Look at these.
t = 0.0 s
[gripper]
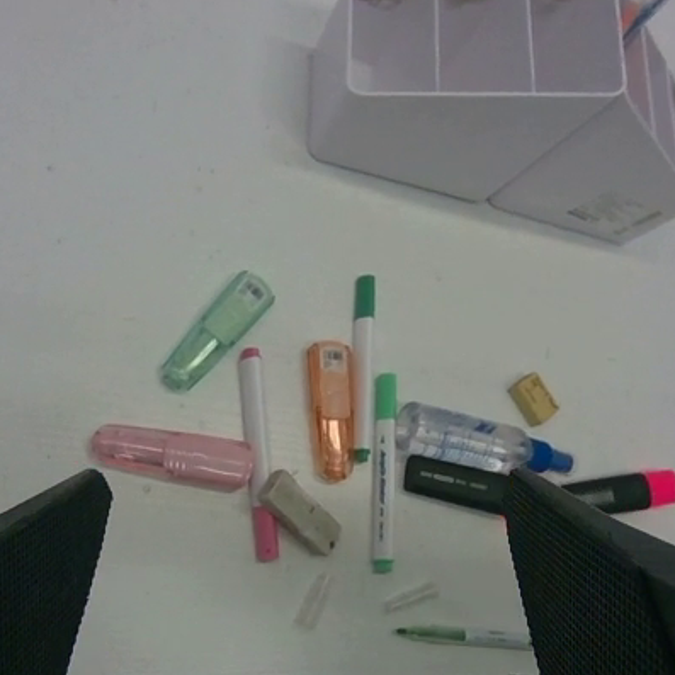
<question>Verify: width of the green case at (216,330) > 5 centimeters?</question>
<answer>No</answer>
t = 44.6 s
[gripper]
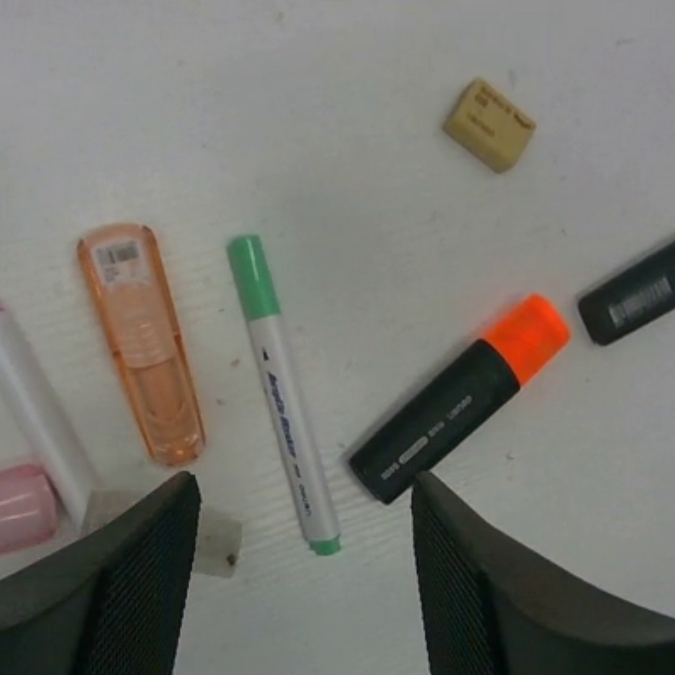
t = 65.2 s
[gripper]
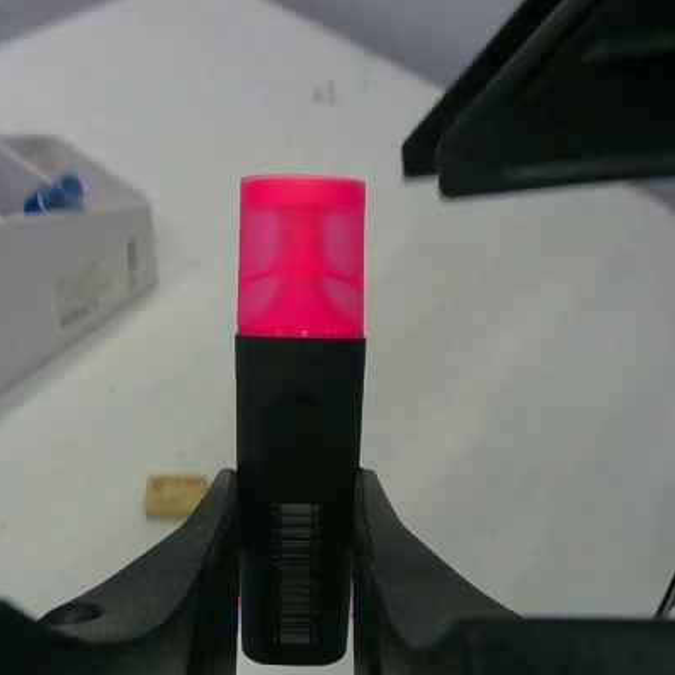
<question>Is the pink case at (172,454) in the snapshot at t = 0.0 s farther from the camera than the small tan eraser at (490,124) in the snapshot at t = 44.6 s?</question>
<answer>Yes</answer>
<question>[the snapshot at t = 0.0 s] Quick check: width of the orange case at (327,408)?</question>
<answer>2.6 centimeters</answer>
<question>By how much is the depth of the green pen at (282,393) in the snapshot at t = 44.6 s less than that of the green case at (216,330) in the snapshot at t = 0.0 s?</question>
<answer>13.2 centimeters</answer>
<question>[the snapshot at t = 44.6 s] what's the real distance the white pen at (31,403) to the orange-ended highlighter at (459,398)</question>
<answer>15.5 centimeters</answer>
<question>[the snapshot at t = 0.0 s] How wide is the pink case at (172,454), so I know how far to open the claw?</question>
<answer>2.4 centimeters</answer>
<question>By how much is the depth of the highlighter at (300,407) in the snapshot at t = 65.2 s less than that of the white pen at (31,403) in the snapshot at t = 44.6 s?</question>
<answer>9.6 centimeters</answer>
